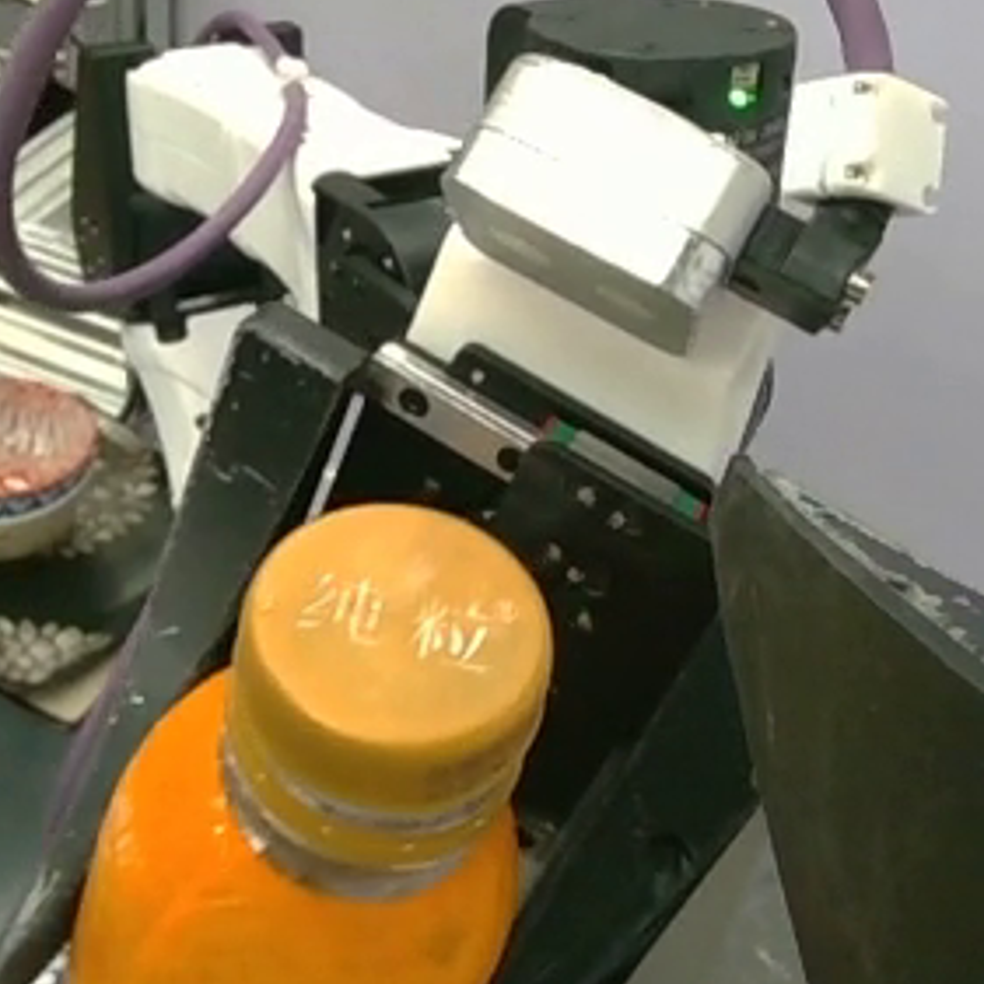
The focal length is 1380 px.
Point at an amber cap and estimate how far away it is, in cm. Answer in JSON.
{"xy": [390, 677], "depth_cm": 16.6}
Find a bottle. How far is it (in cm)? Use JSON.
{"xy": [295, 912], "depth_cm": 18.0}
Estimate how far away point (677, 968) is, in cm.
69.9
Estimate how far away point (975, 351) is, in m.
0.734
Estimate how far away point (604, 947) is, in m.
0.210
